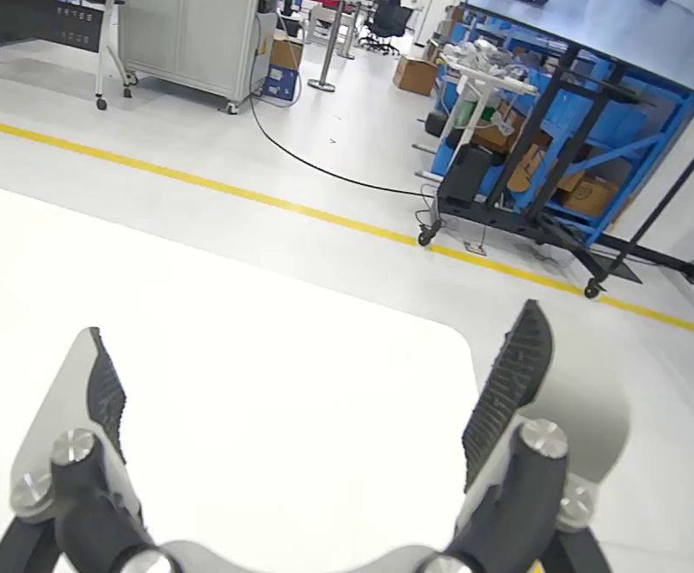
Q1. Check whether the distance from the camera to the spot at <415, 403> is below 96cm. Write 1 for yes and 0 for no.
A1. 1

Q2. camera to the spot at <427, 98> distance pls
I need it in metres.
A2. Approximately 5.362m.

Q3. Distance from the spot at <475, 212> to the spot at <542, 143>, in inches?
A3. About 24.5in.

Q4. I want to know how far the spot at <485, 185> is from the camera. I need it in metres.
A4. I'd estimate 2.685m.

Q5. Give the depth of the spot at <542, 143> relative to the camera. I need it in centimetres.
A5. About 262.6cm.

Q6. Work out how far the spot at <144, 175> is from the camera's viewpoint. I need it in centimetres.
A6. Looks like 200.1cm.

